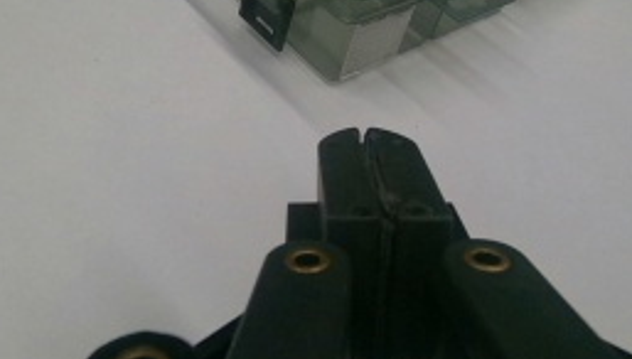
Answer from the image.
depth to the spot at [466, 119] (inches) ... 8.7
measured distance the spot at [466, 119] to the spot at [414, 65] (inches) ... 1.4
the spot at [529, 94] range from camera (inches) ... 9.4
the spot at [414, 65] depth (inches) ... 9.3
